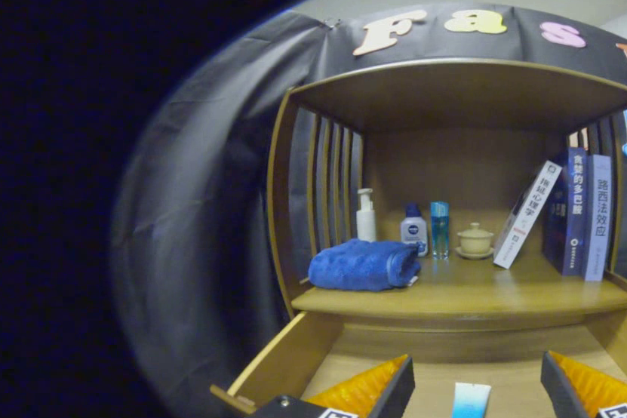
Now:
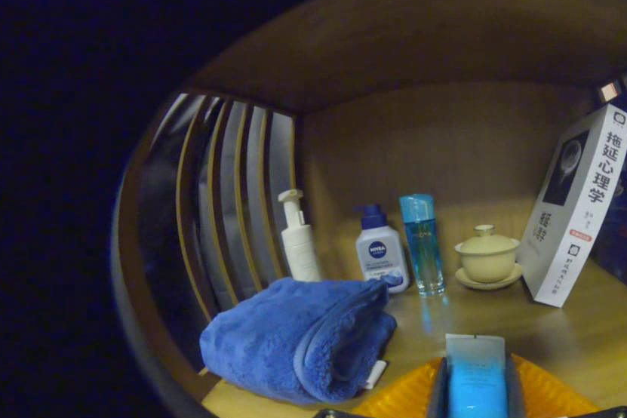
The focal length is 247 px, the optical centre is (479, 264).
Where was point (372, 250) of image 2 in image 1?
[410, 229]
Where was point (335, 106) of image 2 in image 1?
[391, 133]
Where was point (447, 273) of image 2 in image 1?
[450, 247]
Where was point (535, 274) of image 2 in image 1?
[497, 250]
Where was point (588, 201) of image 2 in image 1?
[525, 214]
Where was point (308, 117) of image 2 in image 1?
[371, 137]
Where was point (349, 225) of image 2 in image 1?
[395, 214]
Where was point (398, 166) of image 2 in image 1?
[429, 182]
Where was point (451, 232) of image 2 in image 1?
[456, 224]
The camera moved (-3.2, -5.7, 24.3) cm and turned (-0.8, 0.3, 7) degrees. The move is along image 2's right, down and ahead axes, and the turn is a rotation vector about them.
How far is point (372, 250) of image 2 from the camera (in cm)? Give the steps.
Match in image 1: (410, 229)
Lens distortion: too large to triangulate
Depth by eye ≈ 30.0 cm
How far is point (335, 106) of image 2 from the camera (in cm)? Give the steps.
Match in image 1: (391, 133)
Lens distortion: too large to triangulate
Depth by eye ≈ 28.1 cm
